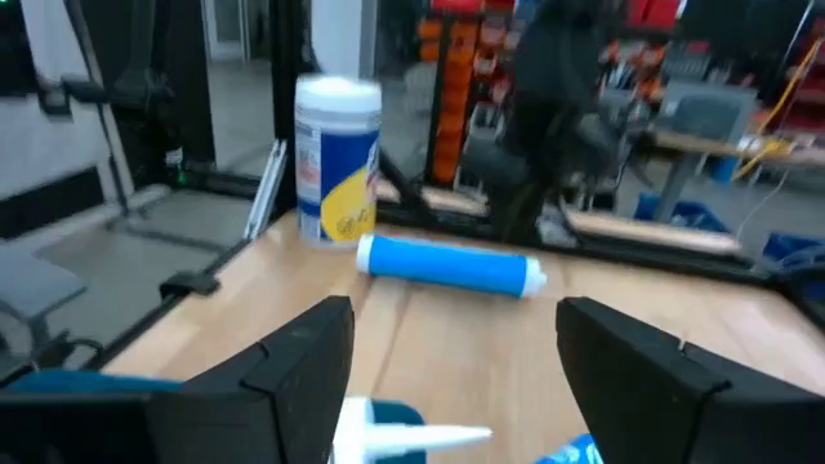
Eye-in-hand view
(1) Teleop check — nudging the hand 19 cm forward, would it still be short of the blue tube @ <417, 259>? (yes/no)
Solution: Yes.
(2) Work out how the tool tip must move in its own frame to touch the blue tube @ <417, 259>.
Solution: Left 0.9 cm / down 14.4 cm / forward 35.4 cm.
